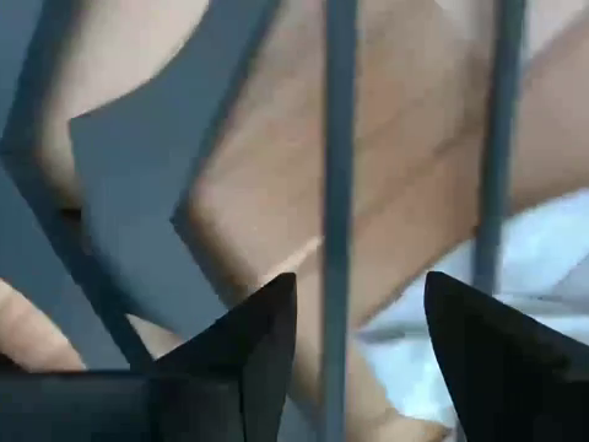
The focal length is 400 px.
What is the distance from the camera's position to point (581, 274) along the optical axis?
0.128m

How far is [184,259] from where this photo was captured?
0.499 feet

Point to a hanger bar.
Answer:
[336,184]

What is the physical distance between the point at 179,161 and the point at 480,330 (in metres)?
0.110

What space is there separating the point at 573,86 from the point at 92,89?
16.4cm

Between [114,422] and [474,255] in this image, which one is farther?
[474,255]

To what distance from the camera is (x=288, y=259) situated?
15.4cm

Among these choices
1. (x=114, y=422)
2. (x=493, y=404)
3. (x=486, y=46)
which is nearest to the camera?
(x=114, y=422)

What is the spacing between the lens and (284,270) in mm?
156

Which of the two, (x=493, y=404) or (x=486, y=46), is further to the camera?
(x=486, y=46)

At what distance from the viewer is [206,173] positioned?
148mm

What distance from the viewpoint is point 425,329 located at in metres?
0.151

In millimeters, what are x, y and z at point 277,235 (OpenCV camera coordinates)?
(-6, 5, 152)

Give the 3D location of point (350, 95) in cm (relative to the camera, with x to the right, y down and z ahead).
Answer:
(1.9, -4.2, 13.3)

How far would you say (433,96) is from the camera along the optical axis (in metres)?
0.130

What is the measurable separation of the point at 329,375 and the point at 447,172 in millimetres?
97

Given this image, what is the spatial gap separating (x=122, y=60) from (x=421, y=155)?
107mm

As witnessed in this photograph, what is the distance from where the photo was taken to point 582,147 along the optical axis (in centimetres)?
12.9
